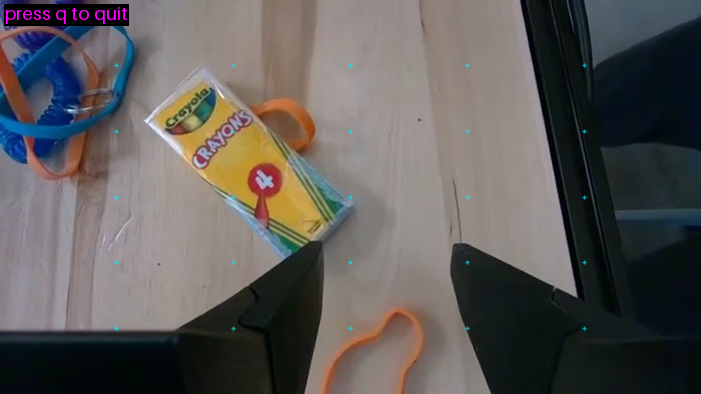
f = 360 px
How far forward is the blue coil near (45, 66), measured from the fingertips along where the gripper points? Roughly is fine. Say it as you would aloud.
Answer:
Ninety-one millimetres.
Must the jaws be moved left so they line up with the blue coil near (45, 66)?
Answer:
Yes.
